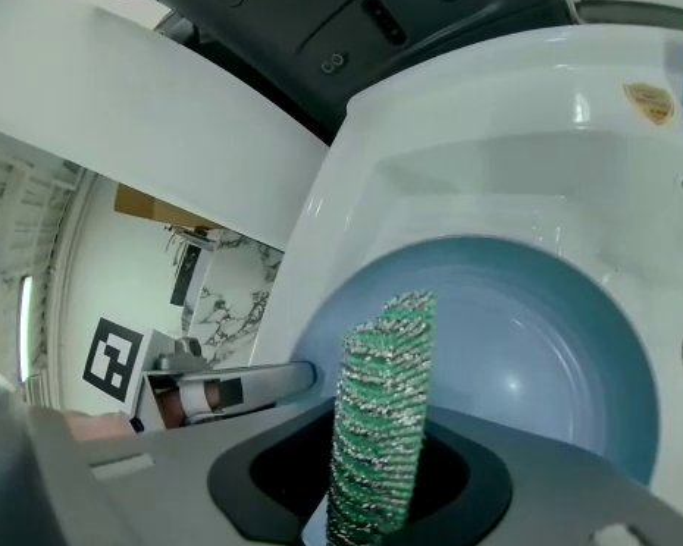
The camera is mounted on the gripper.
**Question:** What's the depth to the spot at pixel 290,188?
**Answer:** around 450 millimetres

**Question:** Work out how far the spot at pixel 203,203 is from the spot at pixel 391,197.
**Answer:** around 323 millimetres

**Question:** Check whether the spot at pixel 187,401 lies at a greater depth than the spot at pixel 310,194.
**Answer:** no

